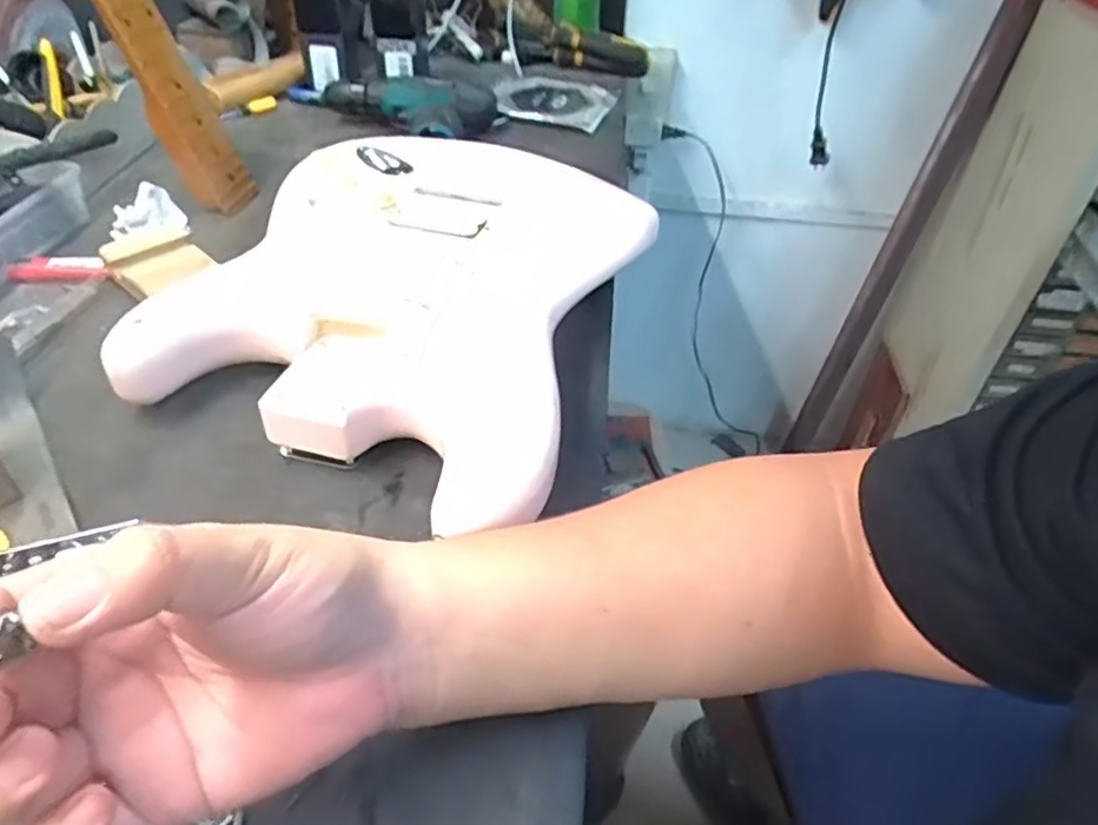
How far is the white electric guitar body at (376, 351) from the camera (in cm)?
52.7
